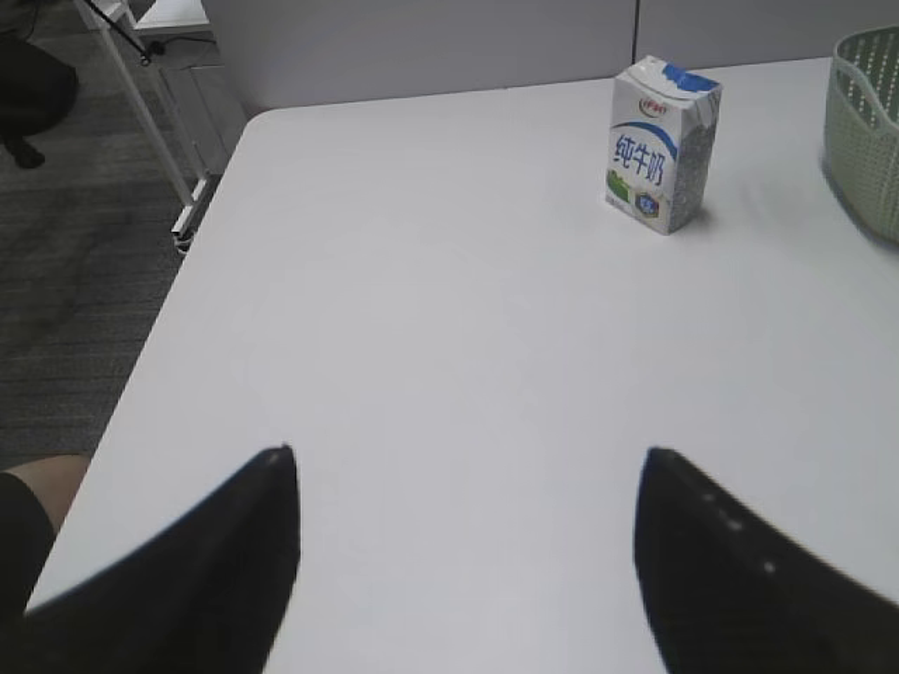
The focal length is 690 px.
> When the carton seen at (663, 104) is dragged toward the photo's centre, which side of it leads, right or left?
left
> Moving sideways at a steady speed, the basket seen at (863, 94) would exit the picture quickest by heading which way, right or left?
right
